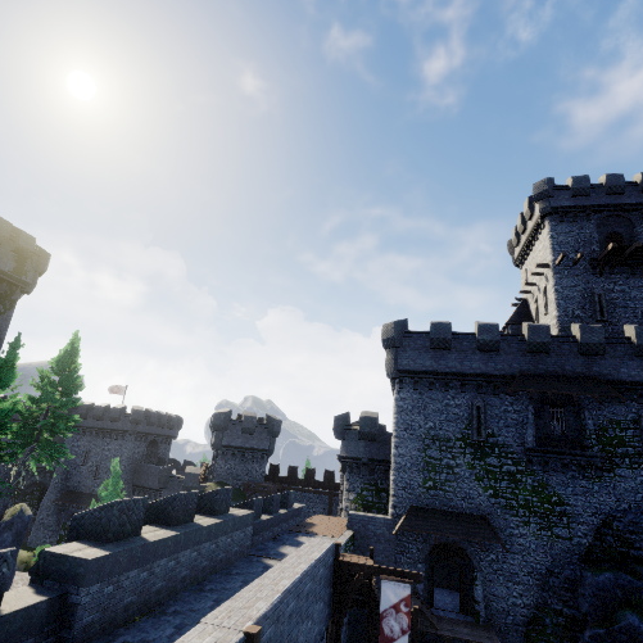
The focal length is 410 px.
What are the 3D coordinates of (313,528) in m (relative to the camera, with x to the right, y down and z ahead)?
(-0.52, 12.68, 25.10)

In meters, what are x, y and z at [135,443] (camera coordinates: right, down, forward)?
(-24.12, 15.81, 52.32)

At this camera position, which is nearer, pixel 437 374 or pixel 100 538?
pixel 100 538

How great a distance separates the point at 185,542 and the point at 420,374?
63.4ft

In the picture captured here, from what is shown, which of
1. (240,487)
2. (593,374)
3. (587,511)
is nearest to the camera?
(587,511)

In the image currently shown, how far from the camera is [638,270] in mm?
33076

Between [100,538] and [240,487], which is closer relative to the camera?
[100,538]

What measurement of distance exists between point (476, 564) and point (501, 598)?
201cm

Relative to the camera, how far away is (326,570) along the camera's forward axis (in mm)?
14930

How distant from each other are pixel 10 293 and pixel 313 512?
33100mm

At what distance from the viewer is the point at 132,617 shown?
9.92 m

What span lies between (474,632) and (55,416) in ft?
98.0

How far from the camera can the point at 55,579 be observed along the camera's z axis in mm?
8523

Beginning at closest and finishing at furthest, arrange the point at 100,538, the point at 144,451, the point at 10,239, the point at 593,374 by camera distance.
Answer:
the point at 100,538 < the point at 593,374 < the point at 10,239 < the point at 144,451

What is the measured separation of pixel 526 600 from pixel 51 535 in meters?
52.2

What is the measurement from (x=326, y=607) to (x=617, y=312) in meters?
30.6

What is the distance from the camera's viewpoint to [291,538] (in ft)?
70.6

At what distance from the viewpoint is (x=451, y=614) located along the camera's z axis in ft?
78.8

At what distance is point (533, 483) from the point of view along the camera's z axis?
24.9 meters

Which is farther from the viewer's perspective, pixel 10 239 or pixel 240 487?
pixel 240 487

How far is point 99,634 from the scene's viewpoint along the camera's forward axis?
8837 millimetres

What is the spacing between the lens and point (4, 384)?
24755 millimetres

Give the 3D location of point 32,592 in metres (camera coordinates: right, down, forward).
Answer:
(-5.84, 5.48, 8.11)
